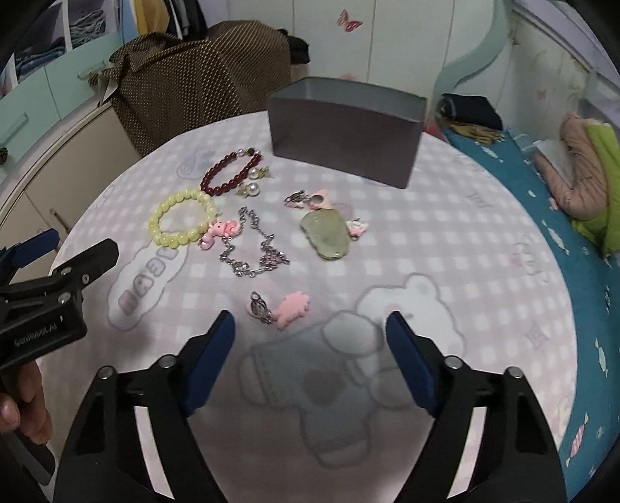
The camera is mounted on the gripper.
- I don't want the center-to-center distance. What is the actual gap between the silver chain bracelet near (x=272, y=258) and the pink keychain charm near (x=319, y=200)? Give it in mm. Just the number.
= 39
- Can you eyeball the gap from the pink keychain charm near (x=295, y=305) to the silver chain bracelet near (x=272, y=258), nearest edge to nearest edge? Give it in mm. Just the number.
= 13
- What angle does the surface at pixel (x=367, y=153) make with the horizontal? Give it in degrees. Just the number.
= 89
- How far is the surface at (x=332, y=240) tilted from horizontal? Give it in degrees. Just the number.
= 6
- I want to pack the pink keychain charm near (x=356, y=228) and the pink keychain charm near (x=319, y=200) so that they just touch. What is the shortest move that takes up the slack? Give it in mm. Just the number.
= 20
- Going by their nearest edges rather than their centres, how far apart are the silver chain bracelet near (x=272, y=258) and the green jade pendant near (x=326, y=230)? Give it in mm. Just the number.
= 19
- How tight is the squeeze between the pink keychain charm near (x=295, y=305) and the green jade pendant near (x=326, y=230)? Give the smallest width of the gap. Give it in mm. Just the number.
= 29
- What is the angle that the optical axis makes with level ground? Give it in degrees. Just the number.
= 54
